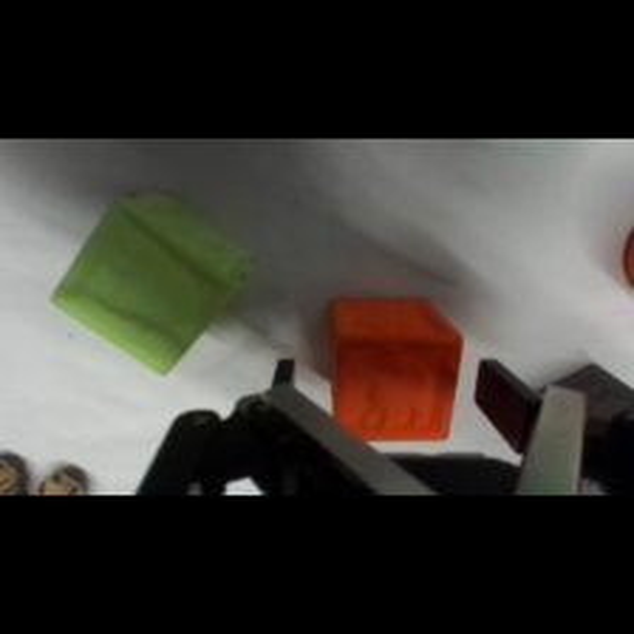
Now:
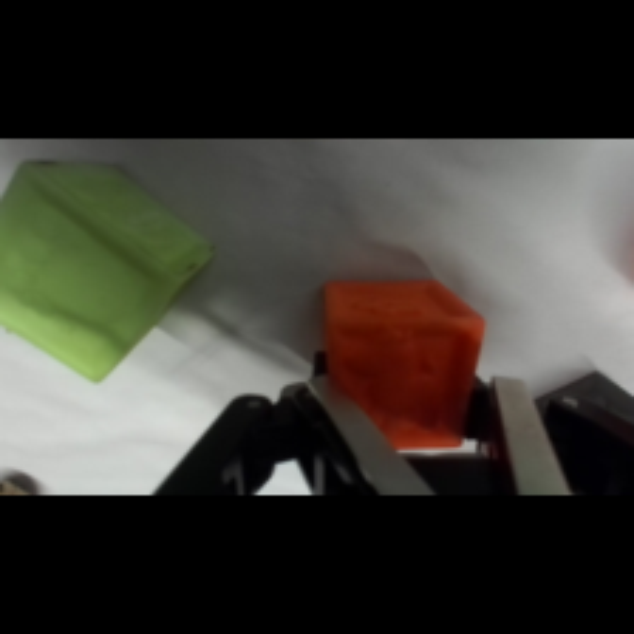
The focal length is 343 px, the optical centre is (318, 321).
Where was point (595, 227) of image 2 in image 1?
[583, 236]
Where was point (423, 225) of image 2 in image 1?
[432, 237]
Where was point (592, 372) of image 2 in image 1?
[589, 364]
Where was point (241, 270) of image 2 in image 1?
[276, 279]
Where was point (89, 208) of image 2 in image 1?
[165, 230]
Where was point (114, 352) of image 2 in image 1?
[176, 350]
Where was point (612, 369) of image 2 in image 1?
[606, 361]
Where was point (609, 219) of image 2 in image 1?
[595, 228]
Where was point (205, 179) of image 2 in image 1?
[246, 203]
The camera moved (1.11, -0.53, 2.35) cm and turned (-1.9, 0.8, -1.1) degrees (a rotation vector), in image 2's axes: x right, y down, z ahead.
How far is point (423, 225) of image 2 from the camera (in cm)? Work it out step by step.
Match in image 1: (432, 237)
Lens distortion: small
With the camera's turn undone = (432, 237) rotated by (1.9, -0.8, 1.1) degrees = (429, 227)
Shift in x = 429 - 423 = 6 px, too small to triangulate
Estimated depth: about 15.4 cm
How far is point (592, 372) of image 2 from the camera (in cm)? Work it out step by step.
Match in image 1: (589, 364)
Lens distortion: small
With the camera's turn undone = (589, 364) rotated by (1.9, -0.8, 1.1) degrees = (580, 357)
Shift in y = 357 - 372 = -15 px
Pixels from centre = 357 - 321 = 36 px
Depth = (focal length * move down - pixels from centre * move ahead) / shift = (343 * (-0.53) - 36 * 2.35) / (-15) = (-181.79 - 84.6) / (-15) = -266.39 / (-15) = 17.8 cm
